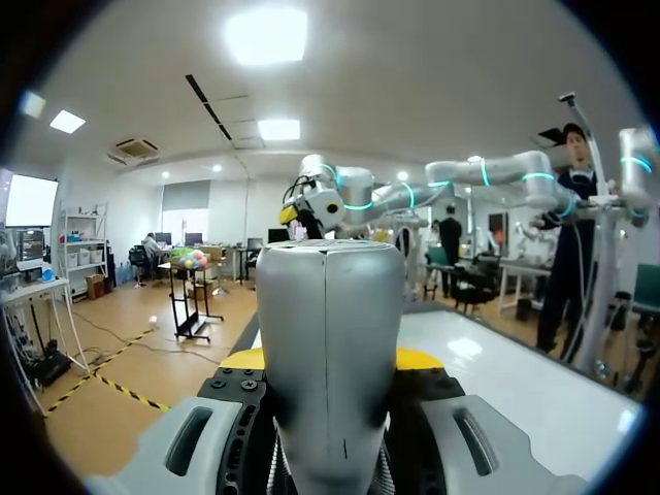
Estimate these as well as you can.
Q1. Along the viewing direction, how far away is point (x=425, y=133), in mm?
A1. ~2741 millimeters

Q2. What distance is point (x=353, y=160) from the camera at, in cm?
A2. ~387.8 centimeters

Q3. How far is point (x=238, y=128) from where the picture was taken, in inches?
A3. ~102.3 inches

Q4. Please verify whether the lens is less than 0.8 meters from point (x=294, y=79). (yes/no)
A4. no

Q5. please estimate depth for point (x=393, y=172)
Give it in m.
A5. ~4.248 meters

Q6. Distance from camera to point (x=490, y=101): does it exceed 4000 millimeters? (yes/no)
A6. no

